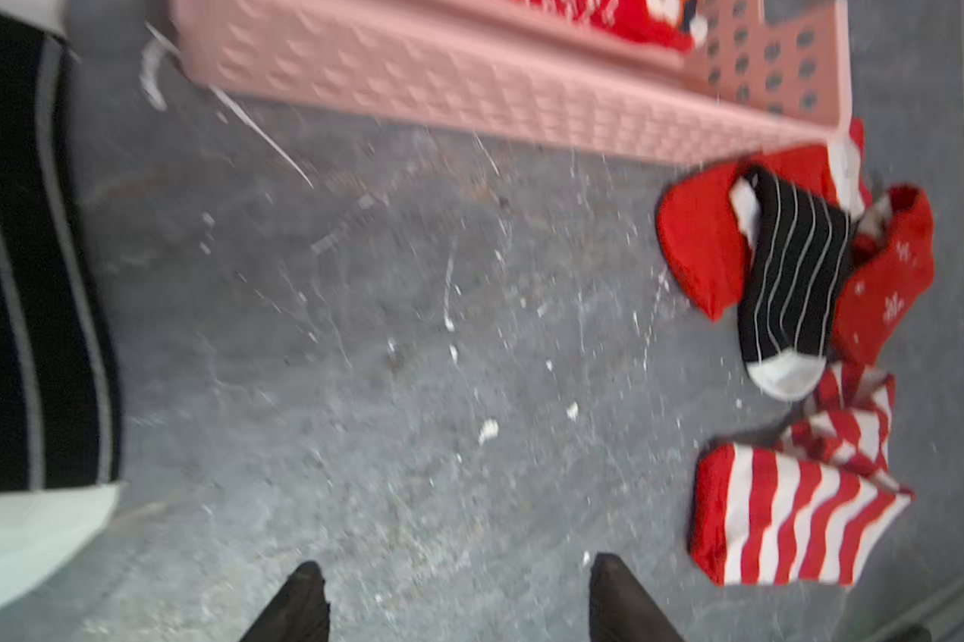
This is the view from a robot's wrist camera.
### Would the left arm have the shorter reach to the pink basket at (310, 17), if arms stood at the photo's left and right edges?
[A] no [B] yes
[B]

### Is the pixel column number of the striped Santa sock at (801, 503) lower than that of the image's centre column?
[A] no [B] yes
[A]

### Is there more horizontal room between the striped Santa sock at (801, 503) and the left edge of the photo than between it and the right edge?
[A] no [B] yes
[B]

